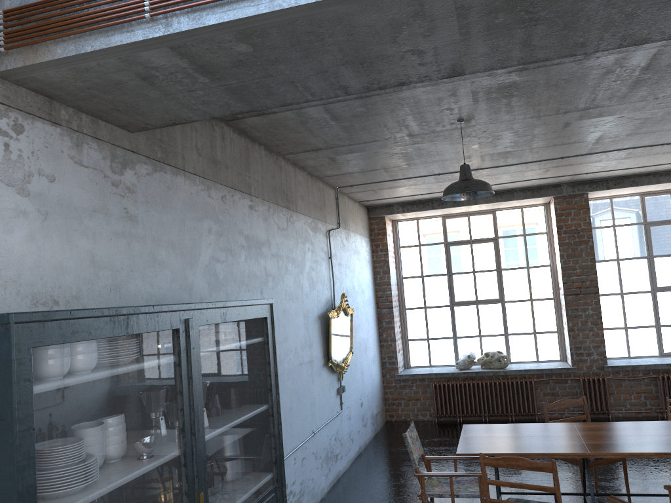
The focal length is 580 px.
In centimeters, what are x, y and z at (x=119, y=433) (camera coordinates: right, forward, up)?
(-92, 248, -78)

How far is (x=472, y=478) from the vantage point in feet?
18.0

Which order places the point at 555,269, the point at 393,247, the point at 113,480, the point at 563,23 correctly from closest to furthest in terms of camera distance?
the point at 113,480, the point at 563,23, the point at 555,269, the point at 393,247

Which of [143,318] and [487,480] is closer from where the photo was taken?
[143,318]

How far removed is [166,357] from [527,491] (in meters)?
5.02

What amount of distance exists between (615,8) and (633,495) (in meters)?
4.48

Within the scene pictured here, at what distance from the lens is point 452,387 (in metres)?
10.1

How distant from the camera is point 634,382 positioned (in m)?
9.40

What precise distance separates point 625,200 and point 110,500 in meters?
10.2

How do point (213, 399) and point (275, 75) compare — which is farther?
point (213, 399)

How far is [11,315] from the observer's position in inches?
76.5

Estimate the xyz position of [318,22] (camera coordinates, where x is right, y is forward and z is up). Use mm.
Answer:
(-73, 2456, 968)

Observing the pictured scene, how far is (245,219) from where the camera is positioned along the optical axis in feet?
17.5

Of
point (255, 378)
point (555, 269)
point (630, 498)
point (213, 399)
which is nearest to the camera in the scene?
point (213, 399)

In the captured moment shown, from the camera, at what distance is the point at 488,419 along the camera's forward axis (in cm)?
996

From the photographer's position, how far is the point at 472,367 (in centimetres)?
1049

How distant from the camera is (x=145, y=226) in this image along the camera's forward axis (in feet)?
12.4

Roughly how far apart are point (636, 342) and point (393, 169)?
19.0 ft

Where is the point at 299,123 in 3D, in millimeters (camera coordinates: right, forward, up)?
(-336, 5369, 1184)

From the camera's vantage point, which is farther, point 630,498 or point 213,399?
point 630,498

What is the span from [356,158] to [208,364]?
163 inches

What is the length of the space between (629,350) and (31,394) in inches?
405

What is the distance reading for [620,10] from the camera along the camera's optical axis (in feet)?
8.41
